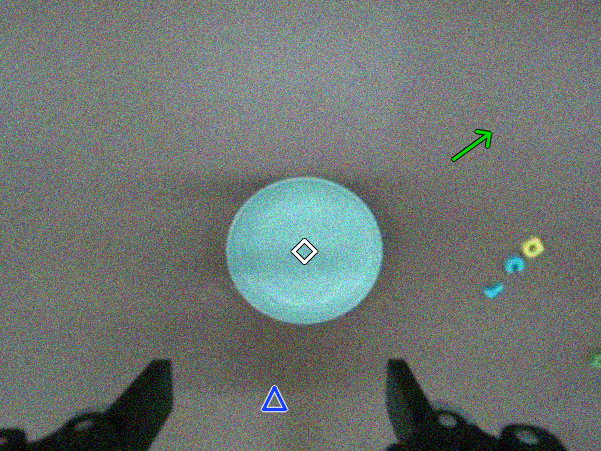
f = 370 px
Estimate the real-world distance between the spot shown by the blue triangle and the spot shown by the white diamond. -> 0.244 metres
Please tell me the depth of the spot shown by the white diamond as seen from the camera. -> 0.487 metres
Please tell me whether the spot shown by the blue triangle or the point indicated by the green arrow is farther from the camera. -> the spot shown by the blue triangle
